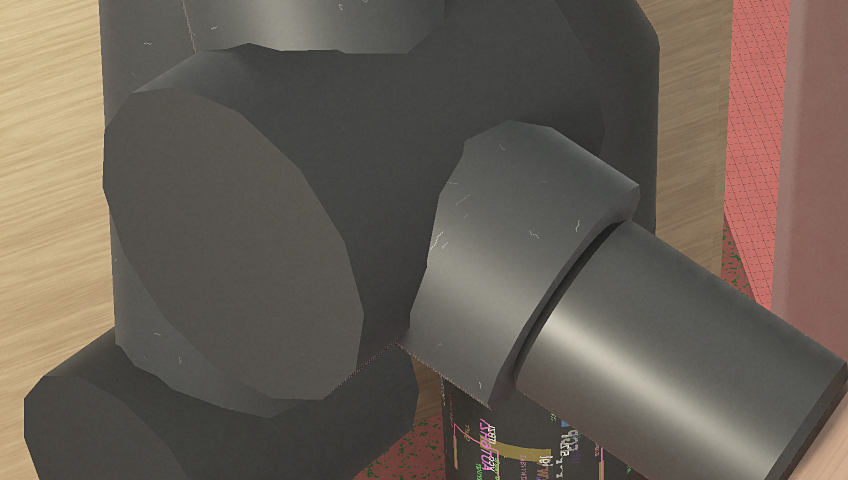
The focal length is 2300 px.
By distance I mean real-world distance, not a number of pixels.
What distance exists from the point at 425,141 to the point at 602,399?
0.081 metres

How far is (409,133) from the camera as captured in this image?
1.923 ft

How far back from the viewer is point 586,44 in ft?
2.706

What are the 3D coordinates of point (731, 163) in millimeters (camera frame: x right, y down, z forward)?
(312, -78, 2333)

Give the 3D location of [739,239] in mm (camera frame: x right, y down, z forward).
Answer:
(306, 0, 2230)

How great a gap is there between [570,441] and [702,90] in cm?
19.1

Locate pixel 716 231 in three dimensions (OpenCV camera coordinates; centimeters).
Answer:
(13.8, -0.4, 108.3)

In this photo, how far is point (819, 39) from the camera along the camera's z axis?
1592mm

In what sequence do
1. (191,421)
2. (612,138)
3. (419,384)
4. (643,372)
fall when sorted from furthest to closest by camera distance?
(419,384) → (612,138) → (191,421) → (643,372)

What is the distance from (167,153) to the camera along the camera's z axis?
59.9 centimetres

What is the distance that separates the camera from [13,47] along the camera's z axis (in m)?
0.836

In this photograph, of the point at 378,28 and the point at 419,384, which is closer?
the point at 378,28

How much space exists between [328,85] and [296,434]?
0.216 meters

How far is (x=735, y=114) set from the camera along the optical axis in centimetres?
240.4

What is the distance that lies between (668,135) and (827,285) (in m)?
0.640

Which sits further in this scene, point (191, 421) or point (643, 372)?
point (191, 421)

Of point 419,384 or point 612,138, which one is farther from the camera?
point 419,384

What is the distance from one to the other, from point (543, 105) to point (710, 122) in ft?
1.421

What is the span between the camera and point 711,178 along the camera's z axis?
105.7 cm

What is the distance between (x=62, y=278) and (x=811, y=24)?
0.839 meters

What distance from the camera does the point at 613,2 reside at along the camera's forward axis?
0.832m

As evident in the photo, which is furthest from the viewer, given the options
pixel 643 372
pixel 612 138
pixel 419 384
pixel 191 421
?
pixel 419 384

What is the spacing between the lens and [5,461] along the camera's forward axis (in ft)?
3.070
